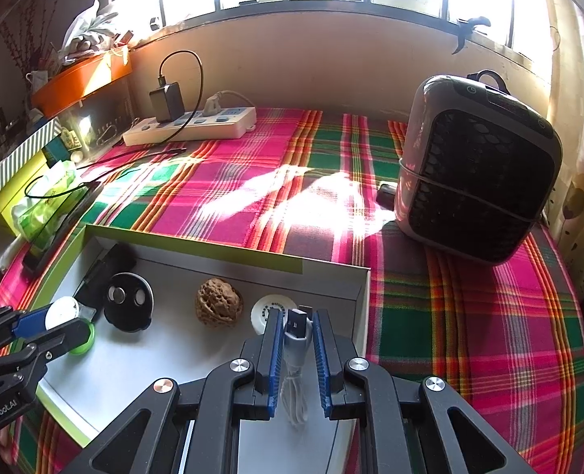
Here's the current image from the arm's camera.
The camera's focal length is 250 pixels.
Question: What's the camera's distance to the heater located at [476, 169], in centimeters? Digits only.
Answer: 12

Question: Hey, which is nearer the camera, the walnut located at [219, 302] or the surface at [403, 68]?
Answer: walnut located at [219, 302]

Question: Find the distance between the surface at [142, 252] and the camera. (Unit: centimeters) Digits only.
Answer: 17

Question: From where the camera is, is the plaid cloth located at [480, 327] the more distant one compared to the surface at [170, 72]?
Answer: no

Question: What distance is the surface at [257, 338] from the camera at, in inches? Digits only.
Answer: 4

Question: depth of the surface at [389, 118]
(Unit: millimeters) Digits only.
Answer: 399

